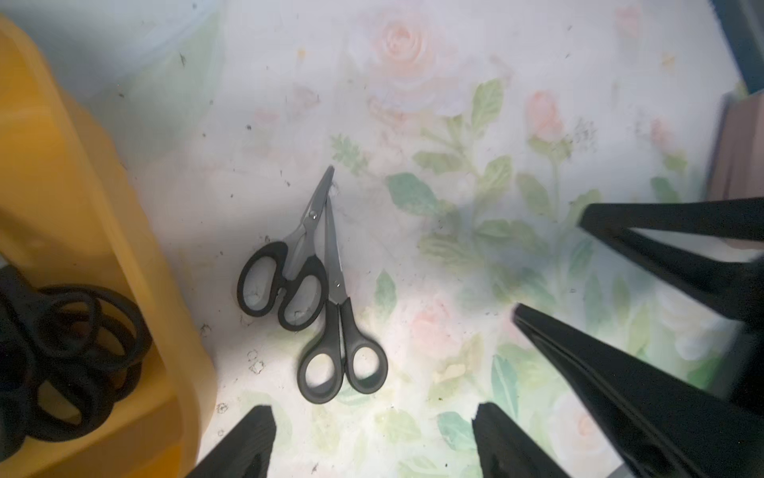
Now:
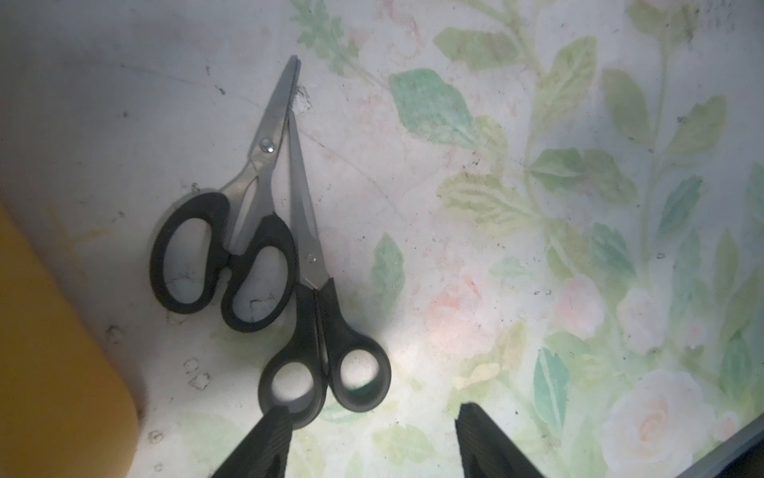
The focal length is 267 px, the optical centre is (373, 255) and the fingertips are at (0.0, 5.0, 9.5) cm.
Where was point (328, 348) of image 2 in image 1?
[345, 347]
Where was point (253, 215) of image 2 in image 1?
[302, 256]
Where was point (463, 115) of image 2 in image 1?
[431, 199]
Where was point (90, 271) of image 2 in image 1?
[198, 288]
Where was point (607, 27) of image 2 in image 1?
[516, 150]
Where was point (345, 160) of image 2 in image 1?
[359, 224]
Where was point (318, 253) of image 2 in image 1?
[341, 281]
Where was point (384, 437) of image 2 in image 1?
[383, 419]
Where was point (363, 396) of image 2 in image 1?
[368, 384]
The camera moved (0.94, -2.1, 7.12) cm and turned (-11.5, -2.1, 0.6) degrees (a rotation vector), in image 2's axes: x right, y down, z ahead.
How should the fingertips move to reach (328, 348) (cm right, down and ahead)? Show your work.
Same point in image 1: (345, 347)
Lens distortion: small
Corrected for the turn = (345, 347) rotated by (11.5, 2.1, -0.6) degrees = (357, 290)
Parallax in y = 290 - 348 = -58 px
Pixels from centre = 290 - 255 = 35 px
Depth = (focal length * move down - pixels from centre * move ahead) / parallax = (267 * (-2.1) - 35 * 7.12) / (-58) = (-560.7 - 249.2) / (-58) = -809.9 / (-58) = 14.0 cm
Right of the camera: about -2.4 cm
Down from the camera: about 4.6 cm
Offset = (right, down, depth) - fingertips = (-2.4, 4.6, 14.0) - (0.0, 5.0, 9.5) = (-2.4, -0.4, 4.5) cm
If I closed now, would that point be between the fingertips? no
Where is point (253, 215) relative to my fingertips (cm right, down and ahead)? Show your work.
Same point in image 1: (302, 256)
Lens distortion: small
Corrected for the turn = (302, 256) rotated by (11.5, 2.1, -0.6) degrees = (311, 203)
Parallax in x = 311 - 253 = 58 px
Pixels from centre = 311 - 373 = -62 px
Depth = (focal length * move right - pixels from centre * move ahead) / parallax = (267 * 0.94 - (-62) * 7.12) / 58 = (250.98 - (-441.44)) / 58 = 692.42 / 58 = 11.9 cm
Right of the camera = (x - centre x) * depth / focal length = (253 - 373) * 11.9 / 267 = -5.3 cm
Down from the camera = (y - centre y) * depth / focal length = (215 - 255) * 11.9 / 267 = -1.8 cm
Offset = (right, down, depth) - fingertips = (-5.3, -1.8, 11.9) - (0.0, 5.0, 9.5) = (-5.3, -6.8, 2.4) cm
If I closed now, would that point be between the fingertips? no
